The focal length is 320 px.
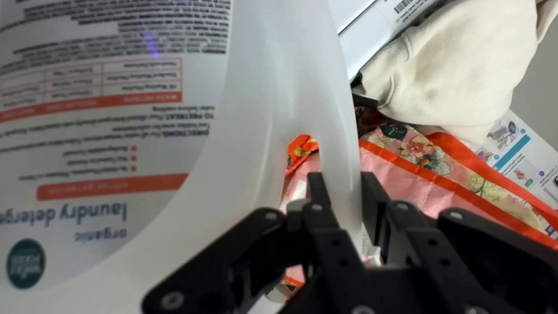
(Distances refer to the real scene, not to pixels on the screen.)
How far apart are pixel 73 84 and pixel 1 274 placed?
0.240 feet

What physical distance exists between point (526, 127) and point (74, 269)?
4.121 feet

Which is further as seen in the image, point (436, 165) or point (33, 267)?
point (436, 165)

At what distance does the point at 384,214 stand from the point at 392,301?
5.3 centimetres

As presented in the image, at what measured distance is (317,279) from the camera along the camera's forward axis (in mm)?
89

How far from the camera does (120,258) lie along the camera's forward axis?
0.382ft

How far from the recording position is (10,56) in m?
0.12

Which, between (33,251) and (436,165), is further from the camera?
(436,165)

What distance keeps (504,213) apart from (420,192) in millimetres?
73

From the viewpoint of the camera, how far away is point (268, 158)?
138 millimetres

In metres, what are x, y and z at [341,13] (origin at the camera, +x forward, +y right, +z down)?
(0.301, 0.056, -0.136)

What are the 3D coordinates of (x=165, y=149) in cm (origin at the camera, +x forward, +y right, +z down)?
(12.1, -4.4, -0.3)

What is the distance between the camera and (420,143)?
14.06 inches

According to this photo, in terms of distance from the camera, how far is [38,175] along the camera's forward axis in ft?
0.38

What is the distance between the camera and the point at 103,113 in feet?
0.39

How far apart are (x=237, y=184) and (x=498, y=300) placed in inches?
3.59

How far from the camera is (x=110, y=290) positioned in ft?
0.39

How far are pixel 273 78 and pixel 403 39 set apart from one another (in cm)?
21.6

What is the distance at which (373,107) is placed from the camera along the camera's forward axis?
1.112 ft

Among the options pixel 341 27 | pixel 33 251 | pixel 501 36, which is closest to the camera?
pixel 33 251

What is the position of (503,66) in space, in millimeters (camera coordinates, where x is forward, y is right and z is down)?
(358, 248, -101)

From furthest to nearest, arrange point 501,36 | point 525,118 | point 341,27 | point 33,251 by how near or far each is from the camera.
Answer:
point 525,118
point 501,36
point 341,27
point 33,251

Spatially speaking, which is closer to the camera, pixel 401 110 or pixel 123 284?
pixel 123 284
